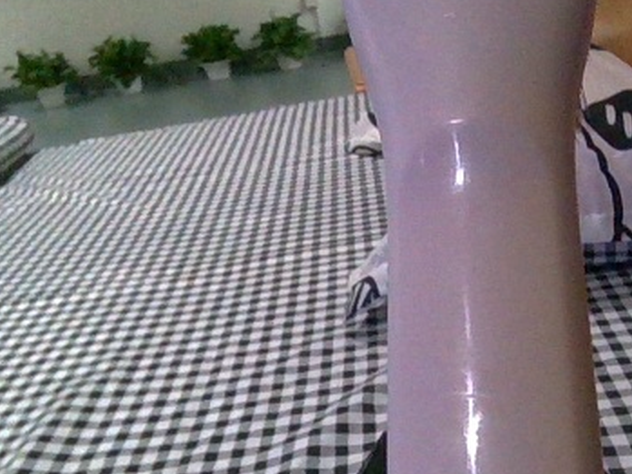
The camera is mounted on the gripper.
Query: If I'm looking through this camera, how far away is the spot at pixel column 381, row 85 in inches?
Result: 3.9 inches
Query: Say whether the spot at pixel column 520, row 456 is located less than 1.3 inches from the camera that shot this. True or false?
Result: false
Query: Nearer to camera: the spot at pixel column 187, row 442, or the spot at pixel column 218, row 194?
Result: the spot at pixel column 187, row 442
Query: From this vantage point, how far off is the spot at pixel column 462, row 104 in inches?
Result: 3.6 inches
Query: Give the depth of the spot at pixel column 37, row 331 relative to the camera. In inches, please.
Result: 33.4 inches
